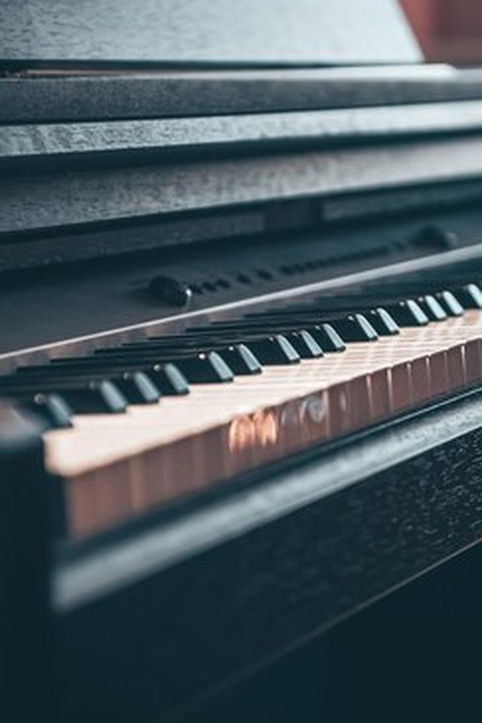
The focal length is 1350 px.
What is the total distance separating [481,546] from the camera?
1602 mm

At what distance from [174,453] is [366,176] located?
54 cm

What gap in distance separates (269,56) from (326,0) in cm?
18

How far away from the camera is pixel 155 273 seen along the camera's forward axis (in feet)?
3.29

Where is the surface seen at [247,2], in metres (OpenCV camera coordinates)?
(0.01, -0.35, 1.30)

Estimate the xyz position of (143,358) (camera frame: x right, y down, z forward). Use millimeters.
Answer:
(-61, -2, 837)

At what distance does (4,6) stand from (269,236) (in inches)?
11.3

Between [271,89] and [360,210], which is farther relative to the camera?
[360,210]

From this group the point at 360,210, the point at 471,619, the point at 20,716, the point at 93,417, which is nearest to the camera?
the point at 20,716

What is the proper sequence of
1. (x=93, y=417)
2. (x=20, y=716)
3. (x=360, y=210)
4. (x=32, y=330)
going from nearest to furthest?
1. (x=20, y=716)
2. (x=93, y=417)
3. (x=32, y=330)
4. (x=360, y=210)

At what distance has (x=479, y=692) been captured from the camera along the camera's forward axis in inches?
63.1

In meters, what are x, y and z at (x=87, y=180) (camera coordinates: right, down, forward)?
(-0.11, -0.12, 0.92)

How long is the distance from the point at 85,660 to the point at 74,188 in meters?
0.37

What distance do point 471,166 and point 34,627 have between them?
2.73 ft

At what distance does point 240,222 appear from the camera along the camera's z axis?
3.60 feet

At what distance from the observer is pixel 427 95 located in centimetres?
122

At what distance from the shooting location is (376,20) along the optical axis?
4.82 feet

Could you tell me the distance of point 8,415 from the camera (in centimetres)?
59

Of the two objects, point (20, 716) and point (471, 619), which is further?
point (471, 619)

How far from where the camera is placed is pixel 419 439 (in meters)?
0.91

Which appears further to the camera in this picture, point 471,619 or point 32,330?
point 471,619

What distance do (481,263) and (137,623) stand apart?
27.5 inches

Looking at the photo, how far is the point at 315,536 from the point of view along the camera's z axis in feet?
2.62
